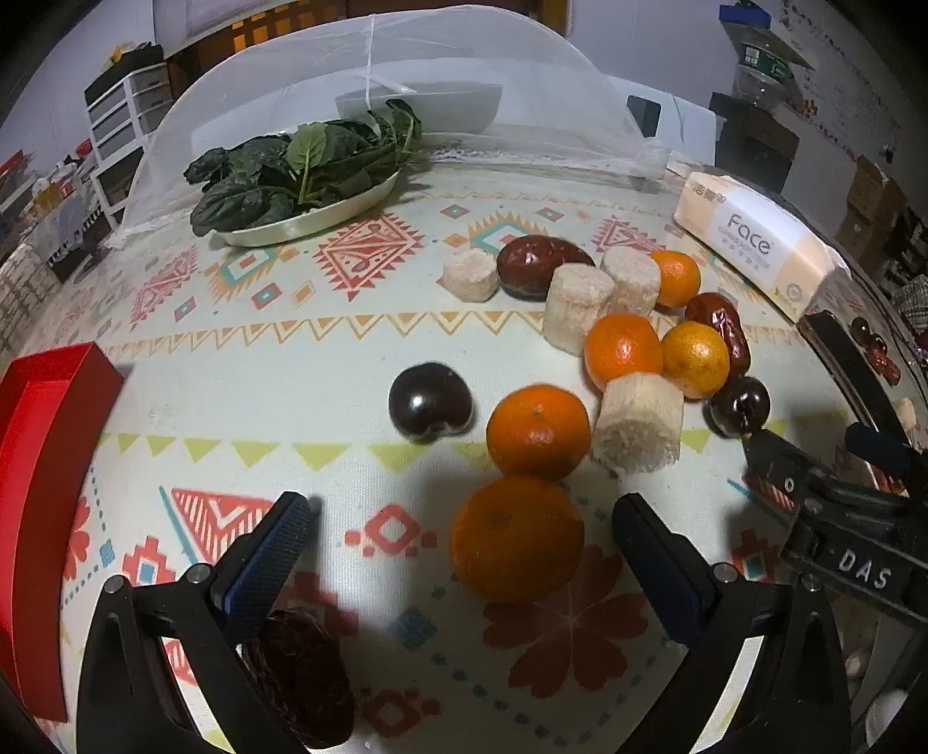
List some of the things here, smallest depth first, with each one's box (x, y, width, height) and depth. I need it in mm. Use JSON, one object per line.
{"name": "beige sugarcane piece", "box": [592, 372, 92, 101], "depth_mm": 100}
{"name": "dark red cherry", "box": [389, 362, 85, 80], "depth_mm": 113}
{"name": "beige sugarcane piece", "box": [542, 263, 73, 93], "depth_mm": 133}
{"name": "dried red date", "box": [685, 292, 66, 85], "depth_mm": 138}
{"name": "beige sugarcane piece", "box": [600, 249, 61, 68], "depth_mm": 143}
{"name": "dried red date", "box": [497, 235, 97, 65], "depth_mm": 158}
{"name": "beige sugarcane piece", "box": [442, 248, 57, 54], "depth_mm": 163}
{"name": "green leafy vegetable", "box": [184, 99, 237, 137], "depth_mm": 190}
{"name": "white plate", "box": [216, 171, 183, 77], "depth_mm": 208}

